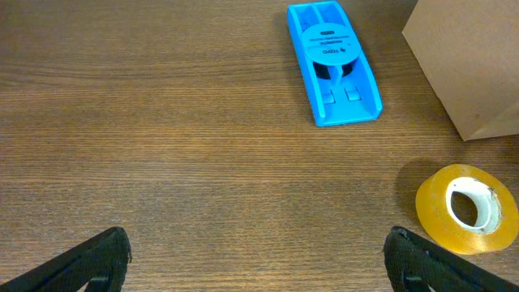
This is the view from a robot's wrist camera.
Report the 3D vector pointing from the gripper's fingertips to the yellow tape roll. Axes: x right, y up, z forward. Units: inches. -> (5.5, -0.8, 2.5)
